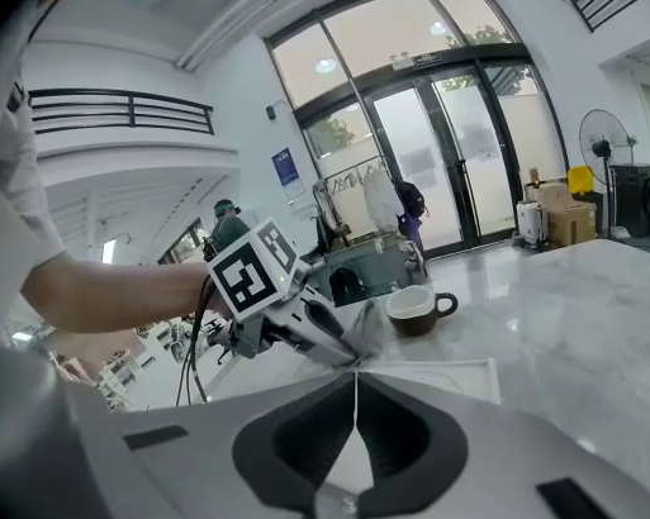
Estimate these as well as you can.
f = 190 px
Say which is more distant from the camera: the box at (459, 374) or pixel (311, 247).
pixel (311, 247)

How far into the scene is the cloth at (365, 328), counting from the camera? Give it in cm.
21 cm

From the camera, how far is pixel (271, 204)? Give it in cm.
275 cm

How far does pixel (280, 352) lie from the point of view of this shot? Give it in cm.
48 cm

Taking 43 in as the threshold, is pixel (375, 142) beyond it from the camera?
yes

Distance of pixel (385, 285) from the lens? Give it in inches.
83 in

